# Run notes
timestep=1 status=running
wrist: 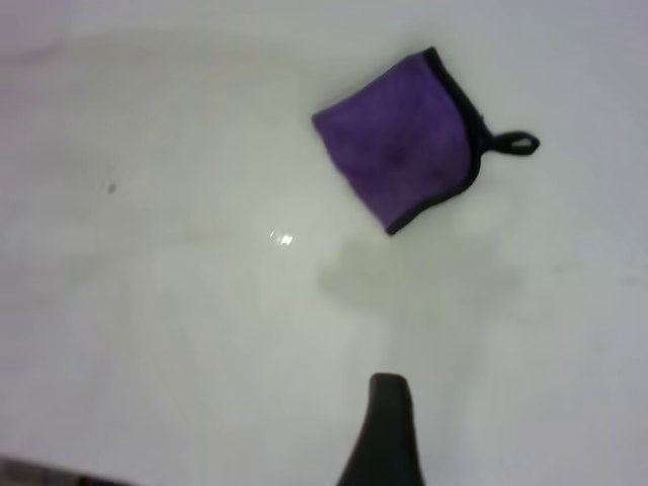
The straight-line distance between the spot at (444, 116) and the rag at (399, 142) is 1.6 inches.
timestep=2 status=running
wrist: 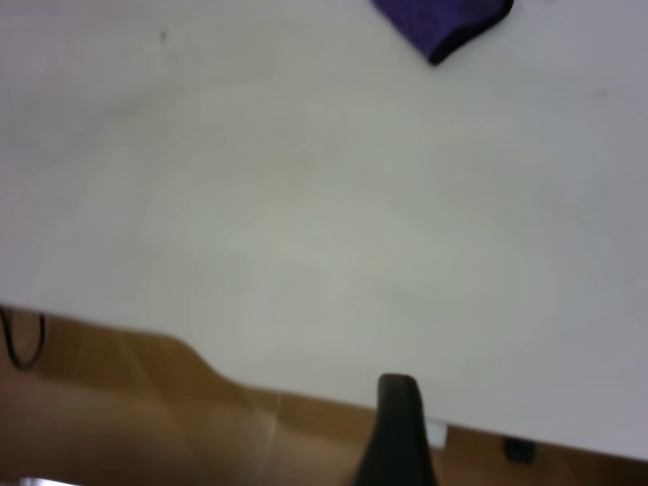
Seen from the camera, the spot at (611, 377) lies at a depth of 17.9 inches.
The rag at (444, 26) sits 20.6 inches from the camera.
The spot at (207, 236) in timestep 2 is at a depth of 19.1 inches.
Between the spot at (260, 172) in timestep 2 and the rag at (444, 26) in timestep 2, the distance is 7.9 inches.
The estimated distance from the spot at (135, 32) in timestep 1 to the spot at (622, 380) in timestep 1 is 19.3 inches.
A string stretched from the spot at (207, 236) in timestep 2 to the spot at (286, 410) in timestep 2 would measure 5.9 inches.
